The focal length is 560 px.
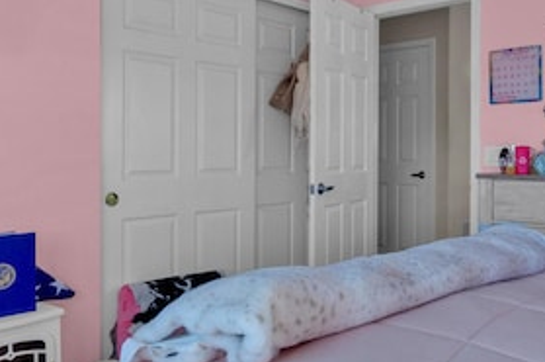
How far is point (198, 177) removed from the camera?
3.24 metres

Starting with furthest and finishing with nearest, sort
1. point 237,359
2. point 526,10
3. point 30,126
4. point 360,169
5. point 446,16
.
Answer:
point 446,16 > point 360,169 > point 526,10 > point 30,126 > point 237,359

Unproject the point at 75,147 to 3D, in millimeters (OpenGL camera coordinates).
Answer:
(-892, 157, -2739)

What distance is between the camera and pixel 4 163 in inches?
99.7

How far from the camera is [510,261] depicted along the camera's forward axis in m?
1.65

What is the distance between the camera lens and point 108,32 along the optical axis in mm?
2888

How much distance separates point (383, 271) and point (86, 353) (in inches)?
76.2

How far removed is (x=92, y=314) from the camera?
9.32ft

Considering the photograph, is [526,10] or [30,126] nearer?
[30,126]

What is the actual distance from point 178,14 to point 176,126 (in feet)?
1.98

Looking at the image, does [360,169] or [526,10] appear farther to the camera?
[360,169]

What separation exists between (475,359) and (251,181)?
8.18ft

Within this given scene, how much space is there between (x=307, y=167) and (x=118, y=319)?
5.03 feet

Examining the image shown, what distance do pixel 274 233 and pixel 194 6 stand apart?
145 centimetres

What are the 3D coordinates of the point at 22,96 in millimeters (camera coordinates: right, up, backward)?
(-1057, 366, -2574)

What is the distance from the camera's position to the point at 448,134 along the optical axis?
4554mm

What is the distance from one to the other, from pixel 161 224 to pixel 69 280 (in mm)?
550

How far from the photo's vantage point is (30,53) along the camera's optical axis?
258 cm

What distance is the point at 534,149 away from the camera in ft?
9.97

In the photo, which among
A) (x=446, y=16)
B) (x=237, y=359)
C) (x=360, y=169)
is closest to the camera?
(x=237, y=359)

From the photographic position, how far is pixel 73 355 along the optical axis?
2787mm

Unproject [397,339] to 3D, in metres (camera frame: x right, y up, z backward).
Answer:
(0.27, -0.33, -1.17)

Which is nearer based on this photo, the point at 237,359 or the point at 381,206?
the point at 237,359
